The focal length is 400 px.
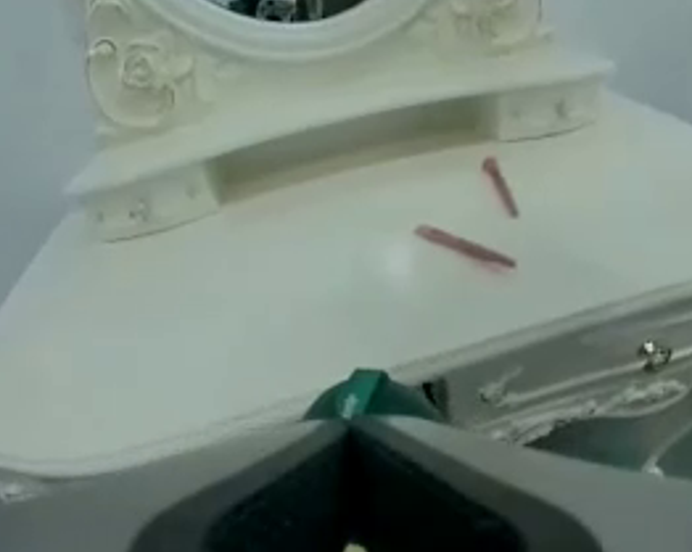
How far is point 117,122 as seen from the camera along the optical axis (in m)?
0.49

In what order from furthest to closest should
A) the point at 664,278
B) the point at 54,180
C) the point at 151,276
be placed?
1. the point at 54,180
2. the point at 151,276
3. the point at 664,278

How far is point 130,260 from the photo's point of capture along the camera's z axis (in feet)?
1.46

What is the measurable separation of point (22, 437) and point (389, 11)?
2.038 feet

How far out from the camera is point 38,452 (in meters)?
0.26

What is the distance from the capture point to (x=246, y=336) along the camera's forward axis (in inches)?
12.60

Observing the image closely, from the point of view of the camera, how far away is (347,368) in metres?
0.28

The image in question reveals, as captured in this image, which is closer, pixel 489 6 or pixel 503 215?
pixel 503 215

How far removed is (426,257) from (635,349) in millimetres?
226

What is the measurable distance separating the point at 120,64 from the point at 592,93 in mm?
647

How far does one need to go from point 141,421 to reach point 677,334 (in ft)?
1.55

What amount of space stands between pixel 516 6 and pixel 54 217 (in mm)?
829

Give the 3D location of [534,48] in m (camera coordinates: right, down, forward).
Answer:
(0.295, -0.344, 0.519)

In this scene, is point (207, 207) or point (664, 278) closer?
point (664, 278)

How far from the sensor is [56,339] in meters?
0.36

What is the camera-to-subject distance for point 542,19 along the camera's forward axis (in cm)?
49.6

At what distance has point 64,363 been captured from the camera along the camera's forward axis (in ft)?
1.09

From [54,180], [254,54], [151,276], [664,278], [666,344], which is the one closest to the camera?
[664,278]

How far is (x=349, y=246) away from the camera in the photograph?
386mm

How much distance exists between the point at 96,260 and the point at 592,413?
0.62 metres

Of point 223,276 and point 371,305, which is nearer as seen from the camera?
point 371,305

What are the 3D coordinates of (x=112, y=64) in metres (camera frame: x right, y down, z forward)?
(-0.315, -0.275, 0.440)

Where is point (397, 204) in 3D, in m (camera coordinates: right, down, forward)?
(0.057, -0.078, 0.432)
